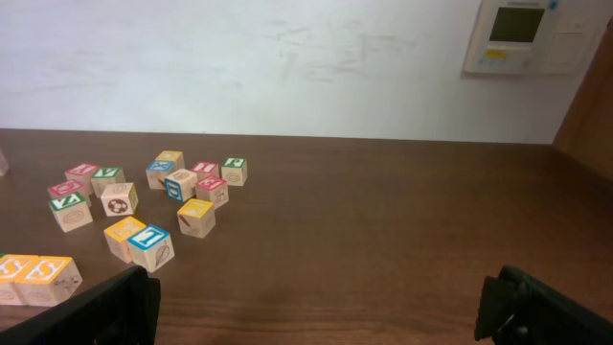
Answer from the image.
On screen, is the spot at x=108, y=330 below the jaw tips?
Yes.
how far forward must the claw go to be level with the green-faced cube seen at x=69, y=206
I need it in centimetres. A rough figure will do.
23 cm in the pointing direction.
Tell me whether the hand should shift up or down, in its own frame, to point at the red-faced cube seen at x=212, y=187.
For pointing at the red-faced cube seen at x=212, y=187, the required vertical shift in the gripper's own frame is down.
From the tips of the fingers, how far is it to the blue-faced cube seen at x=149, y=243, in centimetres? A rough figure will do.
Around 26 cm to the blue-faced cube seen at x=149, y=243.
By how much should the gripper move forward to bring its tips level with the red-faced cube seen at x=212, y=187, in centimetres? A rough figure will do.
28 cm from the fingertips.
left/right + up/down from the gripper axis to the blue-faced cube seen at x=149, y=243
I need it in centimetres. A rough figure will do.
To center the blue-faced cube seen at x=149, y=243 on the tool axis, the gripper moves 15 cm left and 12 cm down.
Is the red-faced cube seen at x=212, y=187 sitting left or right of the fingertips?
I'd say left.
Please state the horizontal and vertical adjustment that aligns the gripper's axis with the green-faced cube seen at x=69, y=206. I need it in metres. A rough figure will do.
The alignment correction needed for the green-faced cube seen at x=69, y=206 in the tool frame is 0.27 m left and 0.11 m down.
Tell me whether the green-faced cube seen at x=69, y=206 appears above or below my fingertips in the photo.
The green-faced cube seen at x=69, y=206 appears above the fingertips in the photo.
